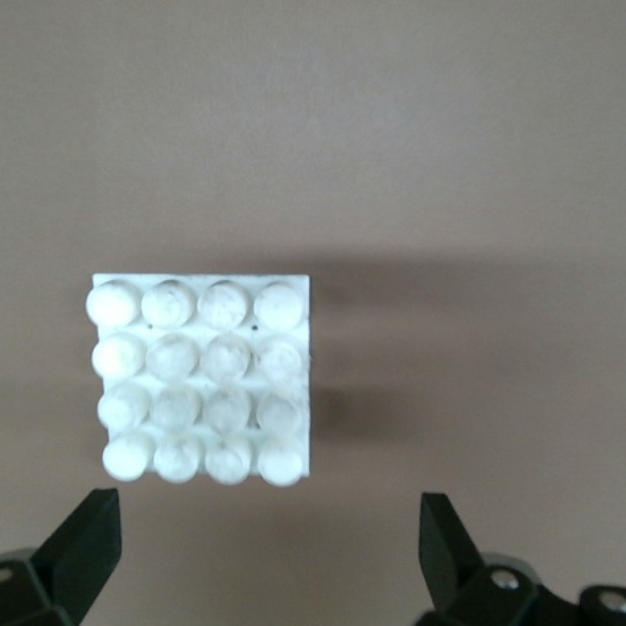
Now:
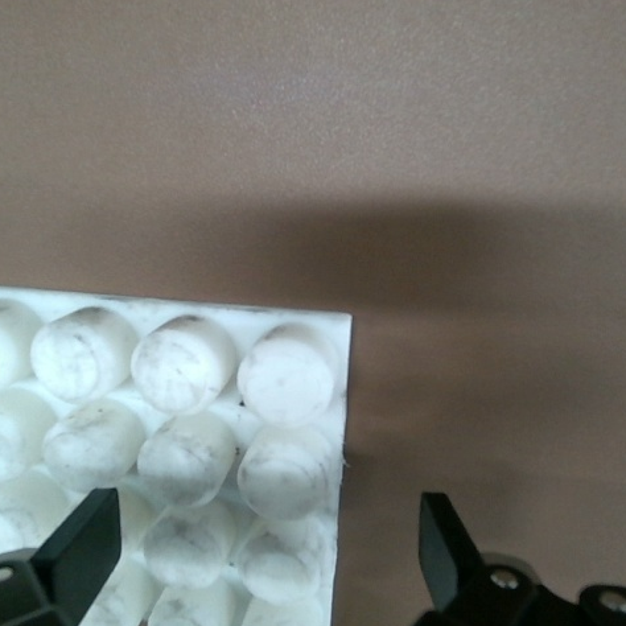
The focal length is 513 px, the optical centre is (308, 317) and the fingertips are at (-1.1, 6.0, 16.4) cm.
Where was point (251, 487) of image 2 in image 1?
[263, 366]
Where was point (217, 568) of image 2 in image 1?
[245, 418]
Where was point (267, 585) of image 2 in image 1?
[273, 422]
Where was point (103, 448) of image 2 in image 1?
[181, 354]
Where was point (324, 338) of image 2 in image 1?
[296, 286]
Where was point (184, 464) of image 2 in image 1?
[227, 356]
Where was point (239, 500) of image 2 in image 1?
[253, 385]
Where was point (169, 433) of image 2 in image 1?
[218, 342]
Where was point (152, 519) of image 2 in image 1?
[205, 400]
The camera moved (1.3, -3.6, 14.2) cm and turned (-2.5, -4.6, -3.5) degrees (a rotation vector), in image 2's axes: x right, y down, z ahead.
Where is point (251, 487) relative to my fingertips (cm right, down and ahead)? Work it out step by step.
In image 1: (263, 366)
Lens distortion: small
Corrected for the turn = (263, 366) rotated by (2.5, 4.6, 3.5) degrees = (302, 342)
Shift in y = 342 - 487 = -145 px
Pixels from centre = 342 - 317 = 25 px
Depth = (focal length · move down - pixels from centre · move ahead) / shift = (513 · (-3.6) - 25 · 14.2) / (-145) = (-1846.8 - 355) / (-145) = -2201.8 / (-145) = 15.2 cm
Right of the camera = (x - centre x) · depth / focal length = (251 - 308) · 15.2 / 513 = -1.7 cm
Down from the camera = (y - centre y) · depth / focal length = (487 - 317) · 15.2 / 513 = 5.0 cm
From the fingertips = (right, down, depth) - fingertips = (-1.7, 5.0, 15.2) - (-1.1, 6.0, 16.4) = (-0.6, -1.0, -1.2) cm
Between the fingers? maybe
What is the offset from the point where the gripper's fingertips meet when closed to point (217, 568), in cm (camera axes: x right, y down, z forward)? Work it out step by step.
In image 1: (245, 418)
Lens distortion: small
Corrected for the turn = (245, 418) rotated by (2.5, 4.6, 3.5) degrees = (282, 392)
Shift in y = 392 - 568 = -176 px
Pixels from centre = 392 - 317 = 75 px
Depth = (focal length · move down - pixels from centre · move ahead) / shift = (513 · (-3.6) - 75 · 14.2) / (-176) = (-1846.8 - 1065) / (-176) = -2911.8 / (-176) = 16.5 cm
Right of the camera = (x - centre x) · depth / focal length = (217 - 308) · 16.5 / 513 = -2.9 cm
Down from the camera = (y - centre y) · depth / focal length = (568 - 317) · 16.5 / 513 = 8.1 cm
From the fingertips = (right, down, depth) - fingertips = (-2.9, 8.1, 16.5) - (-1.1, 6.0, 16.4) = (-1.8, 2.1, 0.1) cm
Between the fingers? no
